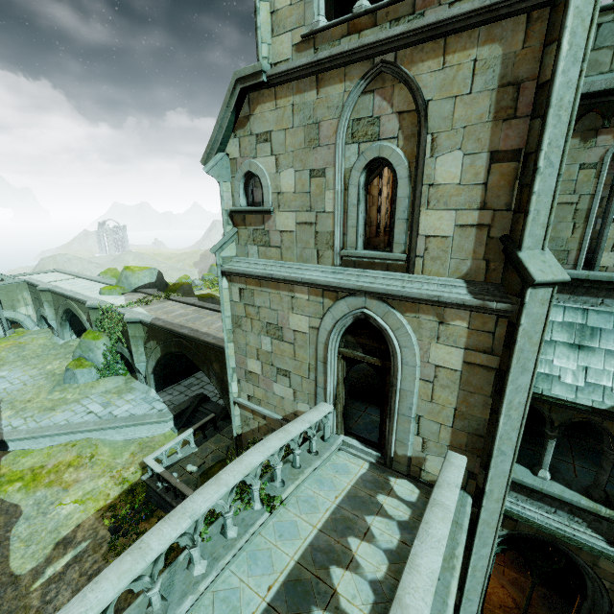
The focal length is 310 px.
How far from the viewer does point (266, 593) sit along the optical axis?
4805mm

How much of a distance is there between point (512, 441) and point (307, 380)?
4.76 metres

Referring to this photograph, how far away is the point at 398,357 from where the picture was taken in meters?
6.66

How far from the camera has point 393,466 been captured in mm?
7523

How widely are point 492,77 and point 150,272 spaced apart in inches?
1016

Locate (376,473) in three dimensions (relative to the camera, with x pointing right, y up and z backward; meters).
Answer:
(1.71, -4.08, -7.53)

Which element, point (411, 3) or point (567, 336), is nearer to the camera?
point (411, 3)

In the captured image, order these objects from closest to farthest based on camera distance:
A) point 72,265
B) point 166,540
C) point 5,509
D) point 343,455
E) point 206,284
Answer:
point 166,540 < point 343,455 < point 5,509 < point 206,284 < point 72,265

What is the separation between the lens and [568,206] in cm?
662

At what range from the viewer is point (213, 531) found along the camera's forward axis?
5.45m

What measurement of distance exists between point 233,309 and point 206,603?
6.60m

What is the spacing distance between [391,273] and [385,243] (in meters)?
8.71

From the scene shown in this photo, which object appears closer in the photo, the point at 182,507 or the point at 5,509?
the point at 182,507

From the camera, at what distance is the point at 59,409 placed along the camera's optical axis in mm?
17969

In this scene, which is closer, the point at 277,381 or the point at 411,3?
the point at 411,3

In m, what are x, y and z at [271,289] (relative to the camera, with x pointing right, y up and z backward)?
(-0.99, 0.49, -8.41)

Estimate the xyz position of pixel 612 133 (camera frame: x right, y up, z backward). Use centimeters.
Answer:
(596, 338, -599)

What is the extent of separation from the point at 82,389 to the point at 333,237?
20646 millimetres

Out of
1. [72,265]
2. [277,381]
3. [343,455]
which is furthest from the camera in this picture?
[72,265]

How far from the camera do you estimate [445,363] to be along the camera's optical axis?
20.4 feet

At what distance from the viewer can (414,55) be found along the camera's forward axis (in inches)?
212

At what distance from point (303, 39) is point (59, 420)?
68.6ft

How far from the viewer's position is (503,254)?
5.39 metres
